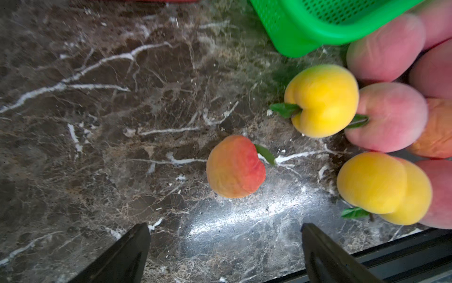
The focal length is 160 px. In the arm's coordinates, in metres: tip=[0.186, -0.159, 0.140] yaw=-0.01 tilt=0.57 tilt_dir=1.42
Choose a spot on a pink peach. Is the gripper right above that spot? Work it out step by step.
Pink peach: at (393, 104)
Going straight down, the gripper lands at: (217, 195)
Offset right in the picture ≈ 0.194 m
Offset up in the picture ≈ 0.096 m
Picture right, in the arm's axes = (cos(yaw), sin(yaw)) = (cos(-0.01), sin(-0.01)) = (1.000, -0.010)
Picture up, in the arm's axes = (-sin(yaw), cos(yaw)) = (0.010, 1.000)
Move = offset right * picture right + offset up * picture up = 0.194 * (1.000, -0.010) + 0.096 * (0.010, 1.000) = (0.195, 0.094) m
Goal = tip + move = (0.186, -0.159) + (0.195, 0.094) = (0.381, -0.065) m
Length of the move = sqrt(0.195^2 + 0.094^2) = 0.216 m
Lined up (within 0.02 m)? 0.216 >= 0.02, so no
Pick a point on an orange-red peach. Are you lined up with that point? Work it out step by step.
Orange-red peach: at (236, 169)
Going straight down, the gripper lands at: (217, 195)
Offset right in the picture ≈ 0.019 m
Offset up in the picture ≈ 0.029 m
Picture right, in the arm's axes = (cos(yaw), sin(yaw)) = (cos(-0.01), sin(-0.01)) = (1.000, -0.010)
Picture up, in the arm's axes = (-sin(yaw), cos(yaw)) = (0.010, 1.000)
Move = offset right * picture right + offset up * picture up = 0.019 * (1.000, -0.010) + 0.029 * (0.010, 1.000) = (0.019, 0.029) m
Goal = tip + move = (0.186, -0.159) + (0.019, 0.029) = (0.205, -0.130) m
Length of the move = sqrt(0.019^2 + 0.029^2) = 0.035 m
Lined up (within 0.02 m)? 0.035 >= 0.02, so no
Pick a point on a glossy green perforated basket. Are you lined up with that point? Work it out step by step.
Glossy green perforated basket: at (303, 25)
Going straight down, the gripper lands at: (217, 195)
Offset right in the picture ≈ 0.076 m
Offset up in the picture ≈ 0.154 m
Picture right, in the arm's axes = (cos(yaw), sin(yaw)) = (cos(-0.01), sin(-0.01)) = (1.000, -0.010)
Picture up, in the arm's axes = (-sin(yaw), cos(yaw)) = (0.010, 1.000)
Move = offset right * picture right + offset up * picture up = 0.076 * (1.000, -0.010) + 0.154 * (0.010, 1.000) = (0.078, 0.153) m
Goal = tip + move = (0.186, -0.159) + (0.078, 0.153) = (0.264, -0.006) m
Length of the move = sqrt(0.078^2 + 0.153^2) = 0.172 m
Lined up (within 0.02 m)? 0.172 >= 0.02, so no
